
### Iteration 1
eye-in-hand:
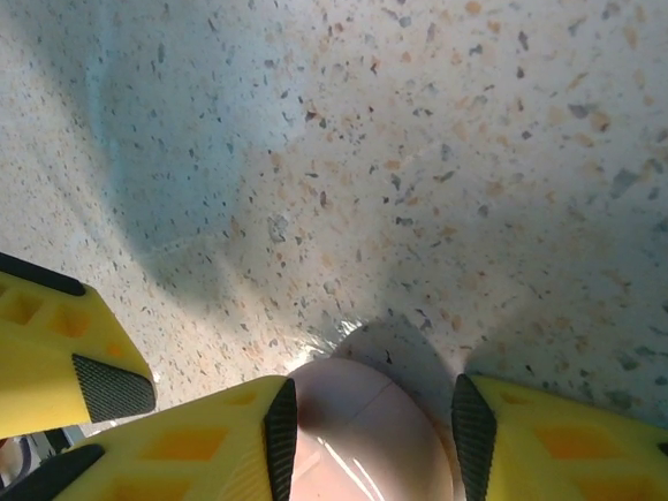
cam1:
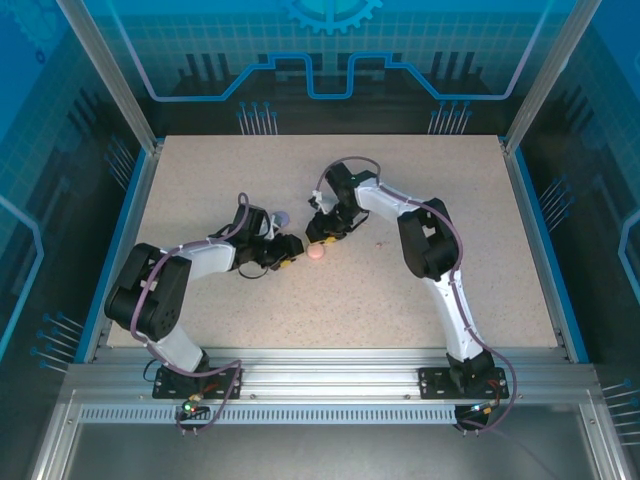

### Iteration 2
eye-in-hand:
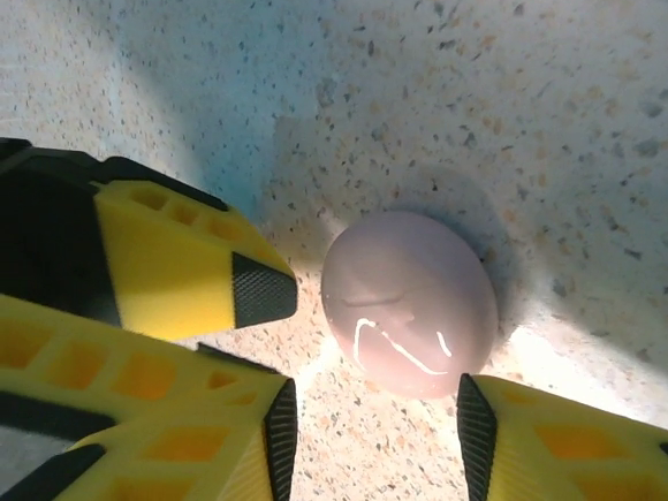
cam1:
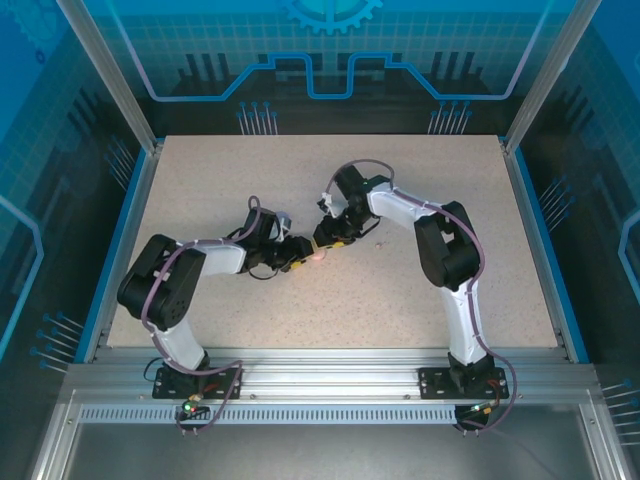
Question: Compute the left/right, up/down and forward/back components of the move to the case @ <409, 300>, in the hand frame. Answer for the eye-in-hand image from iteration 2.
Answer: 8 mm to the right, then 12 mm up, then 18 mm forward

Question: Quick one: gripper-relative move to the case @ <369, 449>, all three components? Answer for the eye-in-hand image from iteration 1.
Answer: 2 mm to the left, then 5 mm down, then 9 mm back

